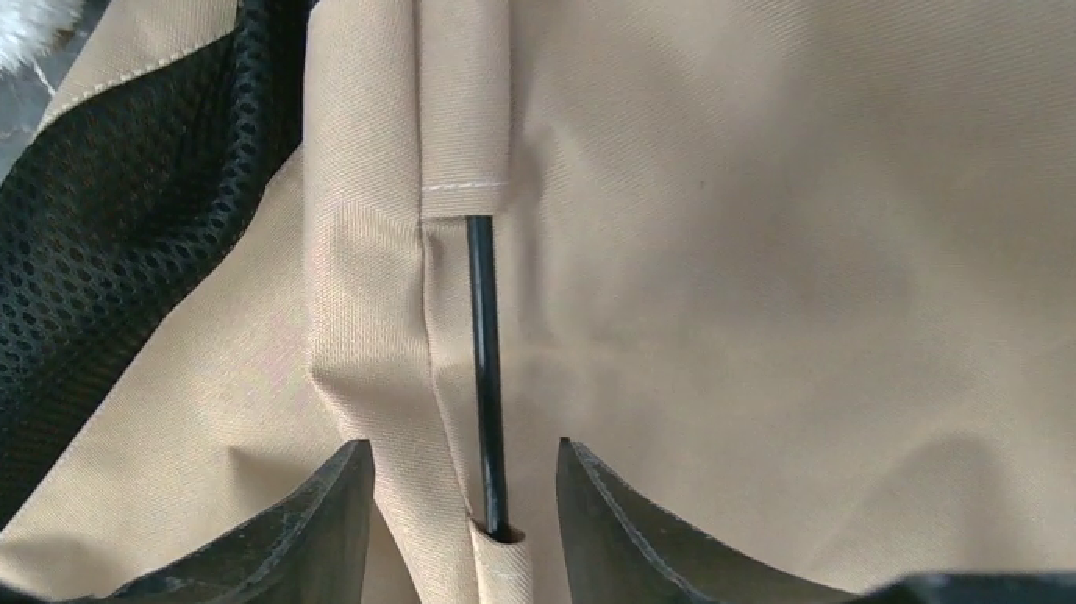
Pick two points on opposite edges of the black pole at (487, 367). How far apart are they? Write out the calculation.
True size ≈ 7.7 cm
Edge pixels: (478, 217), (499, 540)
Size in the image = sqrt((499 - 478)^2 + (540 - 217)^2) = 324 px
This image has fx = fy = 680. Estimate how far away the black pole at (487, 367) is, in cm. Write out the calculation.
Distance = focal length * true size / size in the image = 680 * 7.7 / 324 = 16.2 cm
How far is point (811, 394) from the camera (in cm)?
18.1
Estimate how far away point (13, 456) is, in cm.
19.9
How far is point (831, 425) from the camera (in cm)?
18.2
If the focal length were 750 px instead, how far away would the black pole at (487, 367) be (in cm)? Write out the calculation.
Distance = focal length * true size / size in the image = 750 * 7.7 / 324 = 17.8 cm
